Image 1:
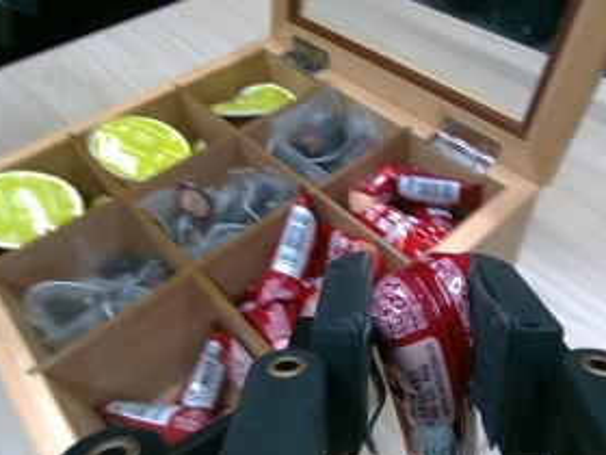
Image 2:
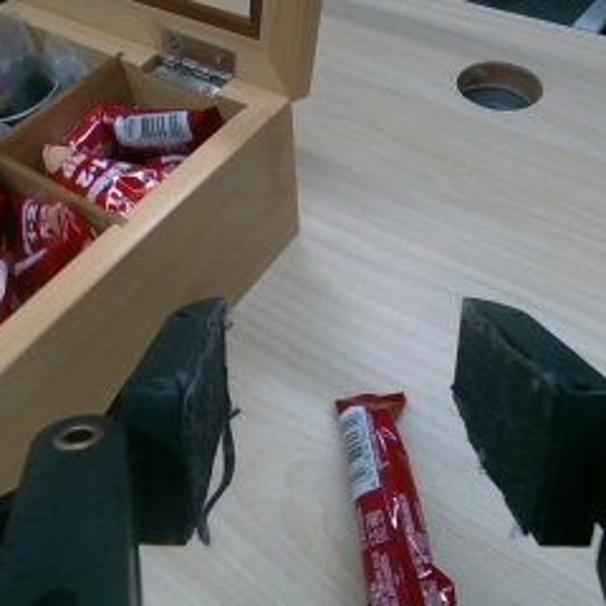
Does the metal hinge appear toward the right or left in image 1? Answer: right
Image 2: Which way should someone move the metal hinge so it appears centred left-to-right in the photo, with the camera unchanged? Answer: right
